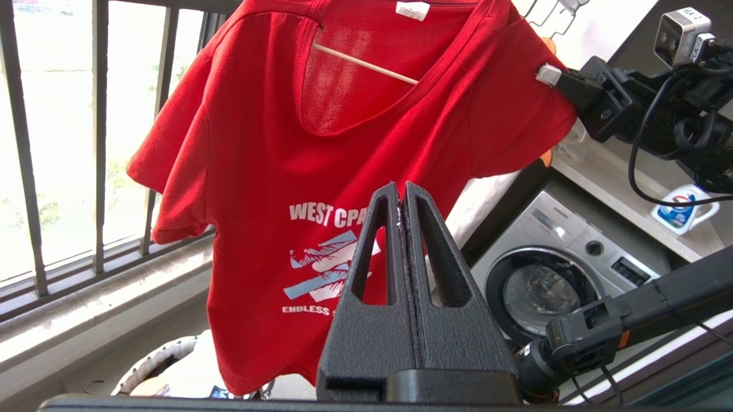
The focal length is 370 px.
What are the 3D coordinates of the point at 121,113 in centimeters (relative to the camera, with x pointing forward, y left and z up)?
(82.5, 55.0, 21.3)

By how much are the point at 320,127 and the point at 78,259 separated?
1008 mm

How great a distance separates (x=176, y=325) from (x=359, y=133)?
125.2 cm

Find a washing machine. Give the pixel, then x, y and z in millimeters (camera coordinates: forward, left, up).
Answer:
(550, 280), at (1407, -695, -272)

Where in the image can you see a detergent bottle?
(685, 209)

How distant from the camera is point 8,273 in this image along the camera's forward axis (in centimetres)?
86.7

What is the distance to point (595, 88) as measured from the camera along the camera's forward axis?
394 mm

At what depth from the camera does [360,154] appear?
15.15 inches

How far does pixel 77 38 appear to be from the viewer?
26.06 inches

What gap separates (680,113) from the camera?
1.253ft

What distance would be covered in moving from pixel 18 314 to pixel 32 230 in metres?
0.26

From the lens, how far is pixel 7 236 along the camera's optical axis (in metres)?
0.80

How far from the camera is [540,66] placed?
38.1 cm

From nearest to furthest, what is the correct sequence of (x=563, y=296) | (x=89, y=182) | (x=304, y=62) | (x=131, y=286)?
(x=304, y=62) < (x=89, y=182) < (x=131, y=286) < (x=563, y=296)

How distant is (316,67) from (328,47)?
0.069 feet

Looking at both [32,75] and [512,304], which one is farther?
[512,304]

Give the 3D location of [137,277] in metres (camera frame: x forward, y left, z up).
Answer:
(1.110, 0.690, -0.205)

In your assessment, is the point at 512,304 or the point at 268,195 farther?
the point at 512,304

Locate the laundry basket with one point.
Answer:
[149, 361]

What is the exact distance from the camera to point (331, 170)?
0.39 metres
